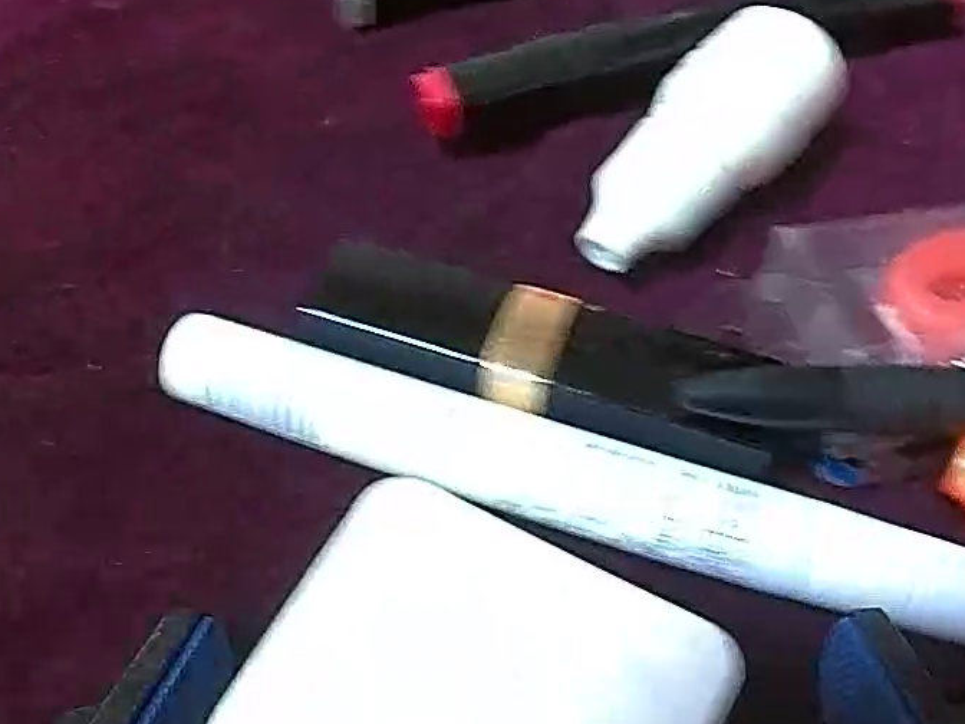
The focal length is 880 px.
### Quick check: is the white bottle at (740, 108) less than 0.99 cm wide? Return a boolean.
False

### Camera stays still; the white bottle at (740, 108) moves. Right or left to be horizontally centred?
Left

